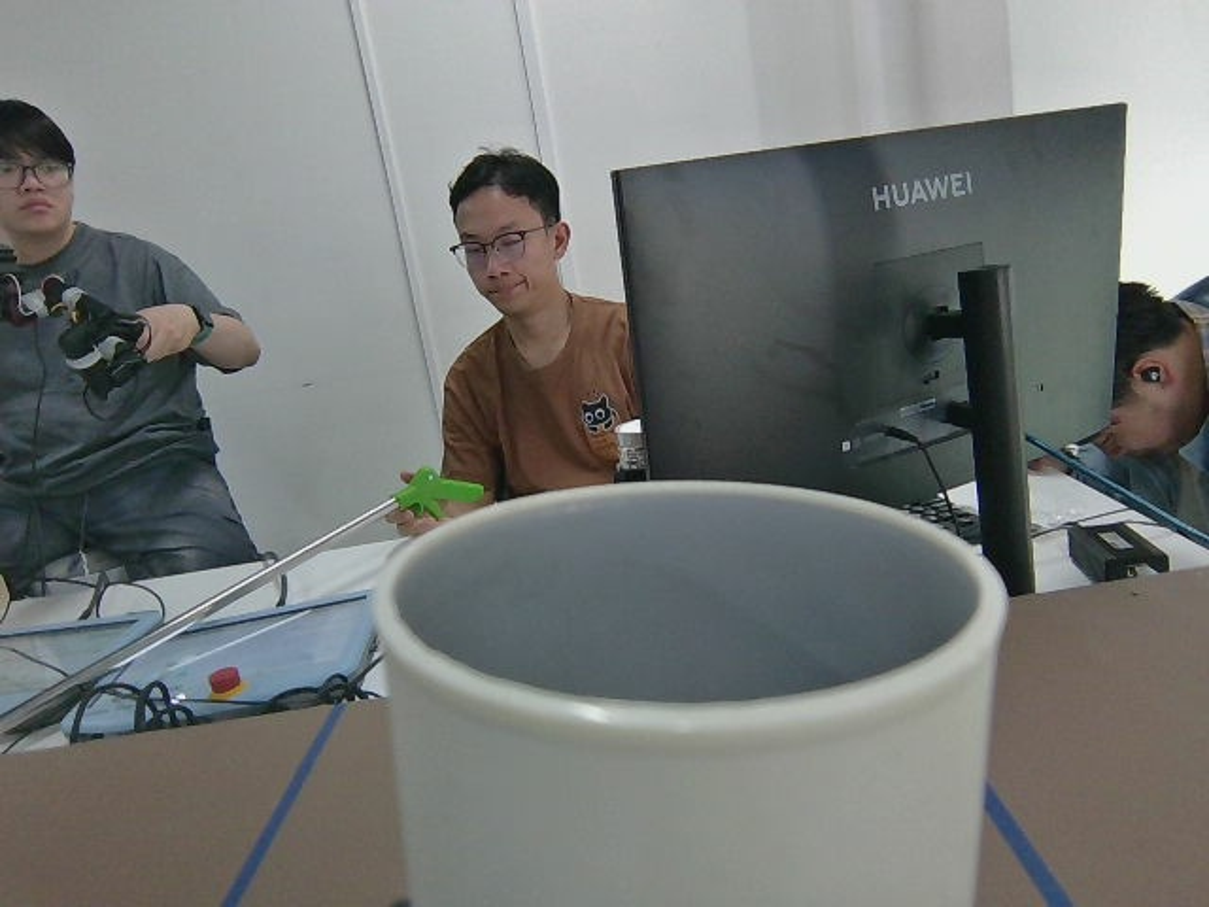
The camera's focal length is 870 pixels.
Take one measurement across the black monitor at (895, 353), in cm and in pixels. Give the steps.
True size ≈ 31.2 cm
Edge pixels: (867, 138), (914, 499)
Size in pixels = √((914 - 867)² + (499 - 138)²) = 364 px
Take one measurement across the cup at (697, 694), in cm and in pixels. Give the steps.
True size ≈ 7.5 cm
Edge pixels: (390, 694), (990, 694)
Size in pixels = 990 - 390 = 600 px
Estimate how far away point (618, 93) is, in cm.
236.8
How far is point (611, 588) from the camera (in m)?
0.168
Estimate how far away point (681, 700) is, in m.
0.163
